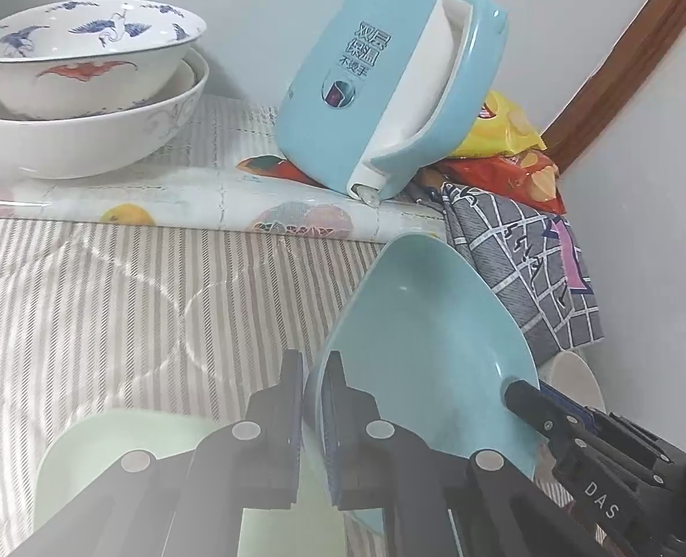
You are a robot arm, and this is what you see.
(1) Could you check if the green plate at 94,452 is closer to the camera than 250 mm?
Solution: yes
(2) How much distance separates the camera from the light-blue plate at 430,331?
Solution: 181 mm
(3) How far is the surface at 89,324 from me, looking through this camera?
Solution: 164 mm
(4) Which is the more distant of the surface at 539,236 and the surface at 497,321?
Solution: the surface at 539,236
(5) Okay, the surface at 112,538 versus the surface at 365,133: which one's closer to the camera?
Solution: the surface at 112,538
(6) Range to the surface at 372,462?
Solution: 73 mm
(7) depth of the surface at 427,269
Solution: 183 mm
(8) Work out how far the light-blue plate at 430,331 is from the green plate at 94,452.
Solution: 179 mm
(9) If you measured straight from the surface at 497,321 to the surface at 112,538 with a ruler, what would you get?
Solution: 198 mm
